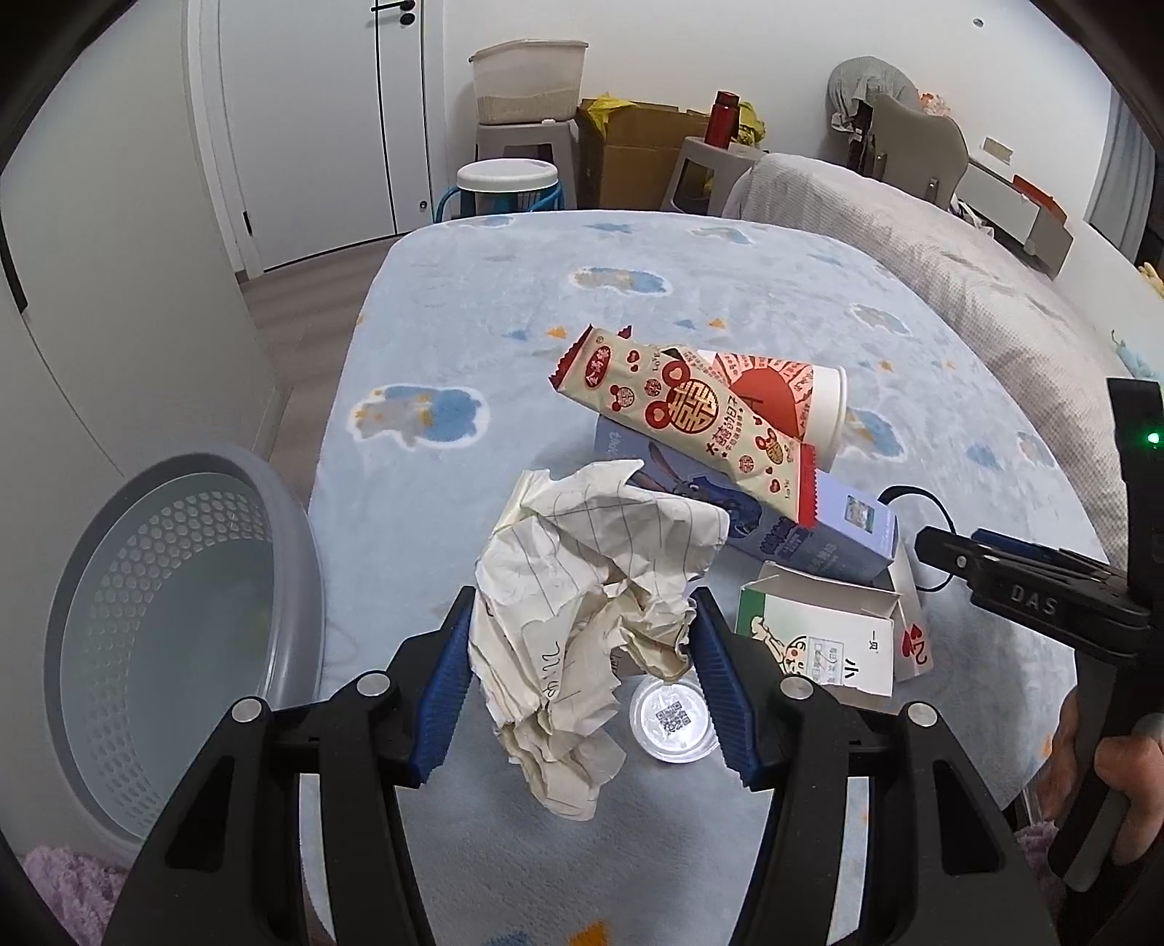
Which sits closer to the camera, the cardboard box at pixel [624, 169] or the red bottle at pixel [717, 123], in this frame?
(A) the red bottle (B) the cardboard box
(A) the red bottle
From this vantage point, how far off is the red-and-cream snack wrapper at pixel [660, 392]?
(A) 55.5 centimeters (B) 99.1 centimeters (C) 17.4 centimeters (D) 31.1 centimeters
(C) 17.4 centimeters
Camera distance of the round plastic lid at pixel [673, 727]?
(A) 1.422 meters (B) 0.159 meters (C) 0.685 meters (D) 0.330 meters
(B) 0.159 meters
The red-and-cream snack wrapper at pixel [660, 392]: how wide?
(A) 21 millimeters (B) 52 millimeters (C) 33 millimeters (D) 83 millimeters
(C) 33 millimeters
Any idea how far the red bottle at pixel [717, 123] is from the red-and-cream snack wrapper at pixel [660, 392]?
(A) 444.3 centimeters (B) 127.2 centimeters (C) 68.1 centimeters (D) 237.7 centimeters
(B) 127.2 centimeters
